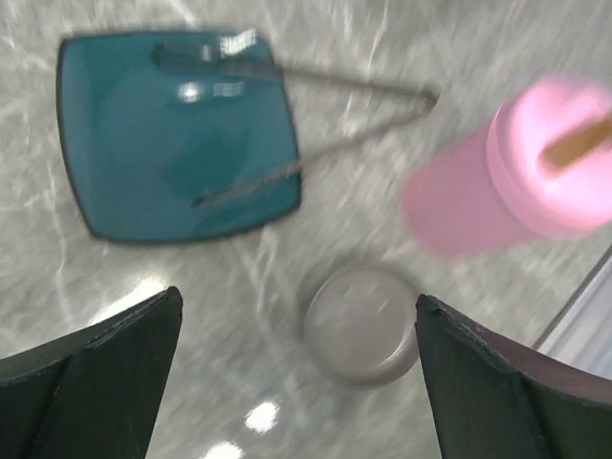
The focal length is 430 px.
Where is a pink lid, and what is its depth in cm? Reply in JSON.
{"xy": [568, 201], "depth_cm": 26.7}
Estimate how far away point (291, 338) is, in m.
0.369
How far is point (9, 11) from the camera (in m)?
0.347
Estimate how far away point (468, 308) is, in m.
0.423
